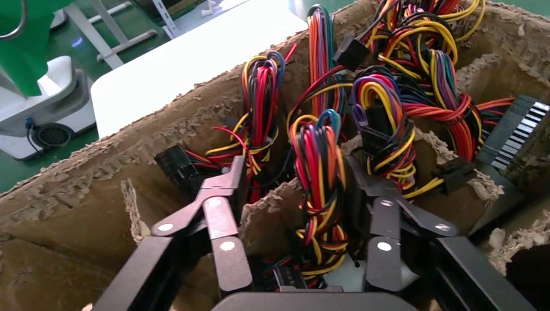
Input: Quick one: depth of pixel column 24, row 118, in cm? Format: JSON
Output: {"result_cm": 151.0}
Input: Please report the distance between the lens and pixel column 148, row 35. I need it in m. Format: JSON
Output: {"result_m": 2.294}
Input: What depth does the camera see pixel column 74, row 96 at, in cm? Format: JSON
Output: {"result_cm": 159.5}
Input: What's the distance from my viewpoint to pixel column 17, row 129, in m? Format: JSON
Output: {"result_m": 1.543}
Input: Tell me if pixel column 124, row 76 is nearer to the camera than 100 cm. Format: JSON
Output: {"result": true}
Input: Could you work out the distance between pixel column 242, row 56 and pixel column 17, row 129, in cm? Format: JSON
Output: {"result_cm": 159.2}
